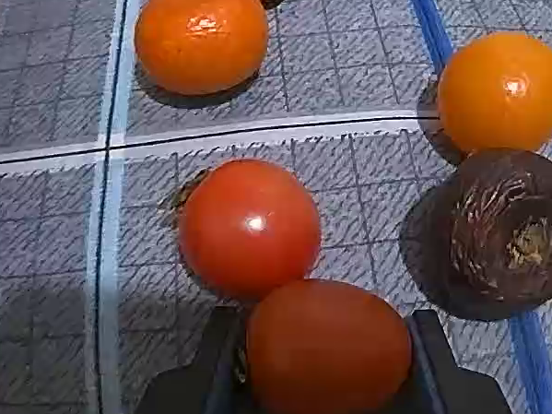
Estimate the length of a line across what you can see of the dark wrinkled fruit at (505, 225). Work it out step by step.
Actual span ≈ 3.8 cm
Edge pixels: (496, 149), (517, 313)
Span in the image = √((517 - 496)² + (313 - 149)²) = 165 px
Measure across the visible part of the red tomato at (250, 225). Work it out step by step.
Actual span ≈ 3.1 cm
Edge pixels: (183, 257), (310, 198)
Span in the image = √((310 - 183)² + (257 - 198)²) = 140 px
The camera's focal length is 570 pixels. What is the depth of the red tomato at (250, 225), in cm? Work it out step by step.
Depth = focal length × actual span / span in the image = 570 × 3.1 / 140 = 12.6 cm
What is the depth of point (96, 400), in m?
0.118
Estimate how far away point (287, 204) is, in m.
0.121
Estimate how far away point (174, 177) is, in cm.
15.1
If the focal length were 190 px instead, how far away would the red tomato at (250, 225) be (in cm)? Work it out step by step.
Depth = focal length × actual span / span in the image = 190 × 3.1 / 140 = 4.2 cm
